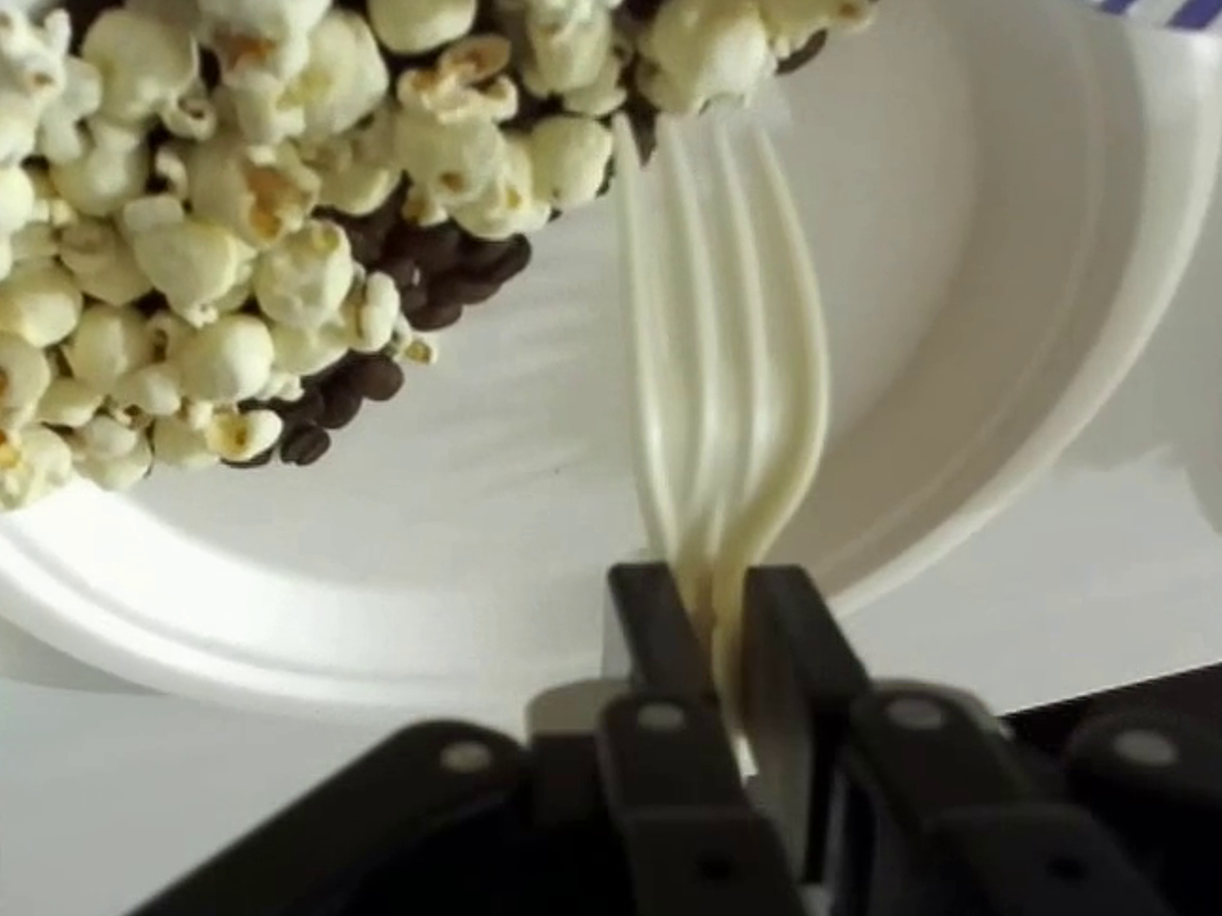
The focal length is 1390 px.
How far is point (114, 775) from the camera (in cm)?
35.1
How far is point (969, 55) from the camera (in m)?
0.208
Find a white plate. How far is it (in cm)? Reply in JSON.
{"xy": [369, 584], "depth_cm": 29.3}
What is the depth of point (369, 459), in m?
0.267
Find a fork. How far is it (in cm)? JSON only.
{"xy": [712, 244], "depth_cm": 17.9}
